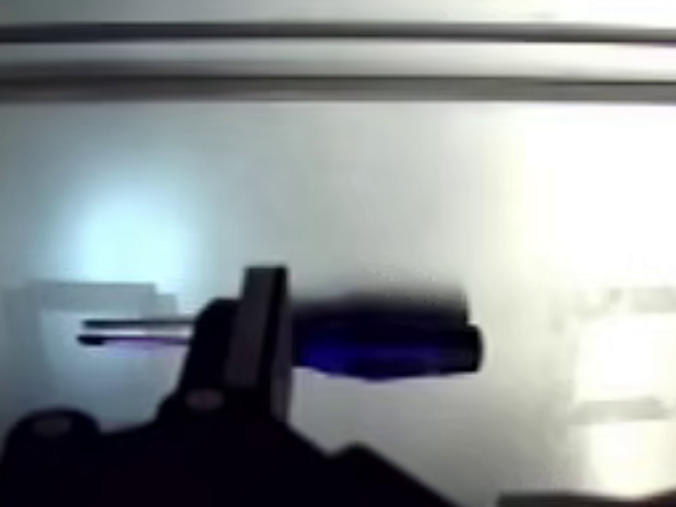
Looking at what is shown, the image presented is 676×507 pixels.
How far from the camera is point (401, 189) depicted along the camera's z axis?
498 mm

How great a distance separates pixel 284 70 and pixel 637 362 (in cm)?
25.8

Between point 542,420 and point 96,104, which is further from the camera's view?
point 542,420

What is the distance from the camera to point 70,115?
474 millimetres

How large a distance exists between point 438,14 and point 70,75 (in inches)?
7.05

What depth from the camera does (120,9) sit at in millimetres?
458

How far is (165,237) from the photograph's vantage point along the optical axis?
51.2 cm

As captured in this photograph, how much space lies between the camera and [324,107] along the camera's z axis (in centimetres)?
47.4

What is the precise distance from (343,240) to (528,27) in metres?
0.140

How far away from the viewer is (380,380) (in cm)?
52.9

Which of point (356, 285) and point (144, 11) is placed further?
point (356, 285)

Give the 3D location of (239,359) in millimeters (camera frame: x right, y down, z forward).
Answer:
(-13, 14, 136)

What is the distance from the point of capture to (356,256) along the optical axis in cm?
51.8

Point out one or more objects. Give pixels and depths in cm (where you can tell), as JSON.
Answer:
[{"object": "clear block", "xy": [634, 354]}, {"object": "blue-handled screwdriver", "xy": [356, 346], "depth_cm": 52.0}]

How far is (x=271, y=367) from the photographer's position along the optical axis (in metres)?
0.140

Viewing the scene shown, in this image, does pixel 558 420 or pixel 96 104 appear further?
pixel 558 420

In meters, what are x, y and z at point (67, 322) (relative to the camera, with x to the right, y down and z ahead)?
(-0.147, 0.039, 0.541)

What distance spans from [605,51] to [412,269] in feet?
0.484
